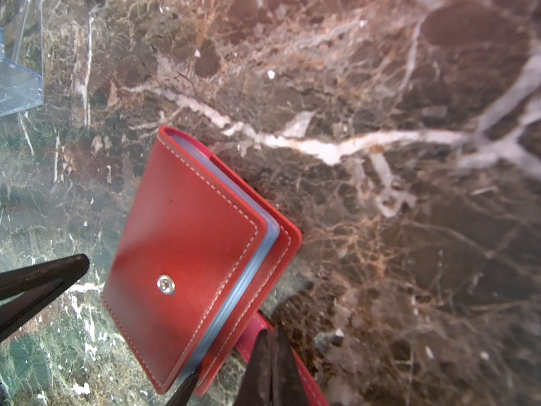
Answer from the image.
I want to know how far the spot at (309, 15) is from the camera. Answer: Maybe 8.8 cm.
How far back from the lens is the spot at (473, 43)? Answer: Estimated at 6.5 cm.
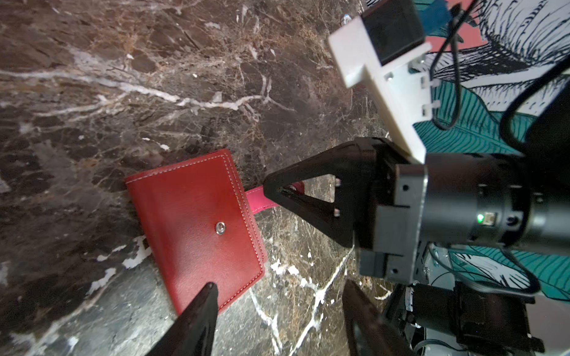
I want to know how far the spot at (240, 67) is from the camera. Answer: Maybe 21.1 cm.
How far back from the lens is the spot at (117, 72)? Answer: Estimated at 14.0 cm.
